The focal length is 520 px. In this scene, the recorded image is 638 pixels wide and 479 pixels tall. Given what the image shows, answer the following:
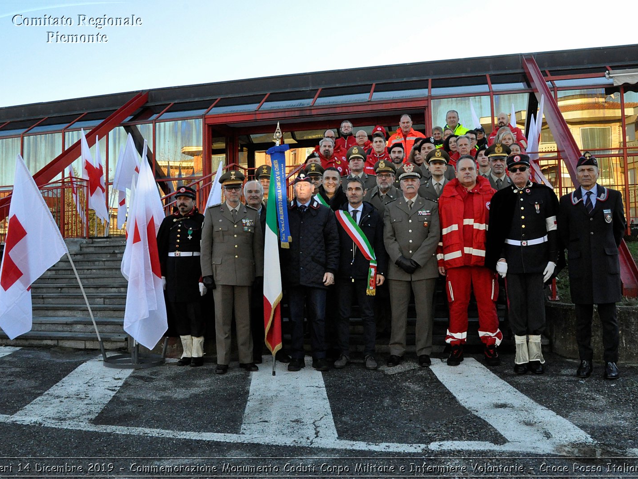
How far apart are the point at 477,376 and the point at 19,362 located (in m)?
4.99

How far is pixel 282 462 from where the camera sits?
3.11 meters

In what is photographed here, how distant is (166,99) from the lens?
15.5 m

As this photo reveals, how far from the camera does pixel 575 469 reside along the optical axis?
2935 millimetres

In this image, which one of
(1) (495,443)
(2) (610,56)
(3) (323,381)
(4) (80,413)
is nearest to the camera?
(1) (495,443)

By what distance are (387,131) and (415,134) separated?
169 inches

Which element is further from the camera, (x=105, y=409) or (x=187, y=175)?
(x=187, y=175)

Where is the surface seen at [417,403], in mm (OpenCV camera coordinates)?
(801, 1337, 4237)

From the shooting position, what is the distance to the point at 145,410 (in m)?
4.20

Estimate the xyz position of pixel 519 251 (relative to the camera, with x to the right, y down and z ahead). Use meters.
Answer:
(2.02, 0.12, 5.23)

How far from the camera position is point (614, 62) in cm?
1322

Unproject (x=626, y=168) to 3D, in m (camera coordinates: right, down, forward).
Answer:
(5.55, -1.28, 9.39)

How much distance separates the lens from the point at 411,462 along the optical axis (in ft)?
10.1

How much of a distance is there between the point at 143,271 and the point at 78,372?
1.24 metres

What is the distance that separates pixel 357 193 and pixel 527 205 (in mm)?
1775

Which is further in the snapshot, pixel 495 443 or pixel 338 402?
pixel 338 402

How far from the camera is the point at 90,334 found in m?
6.65

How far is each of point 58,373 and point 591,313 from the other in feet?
17.7

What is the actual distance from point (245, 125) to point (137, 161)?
26.2ft

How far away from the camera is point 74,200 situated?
10946 mm

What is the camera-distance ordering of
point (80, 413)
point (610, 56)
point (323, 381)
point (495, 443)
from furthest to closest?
point (610, 56) → point (323, 381) → point (80, 413) → point (495, 443)

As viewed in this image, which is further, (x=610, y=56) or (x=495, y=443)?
(x=610, y=56)

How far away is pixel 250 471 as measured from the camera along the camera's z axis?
300 centimetres
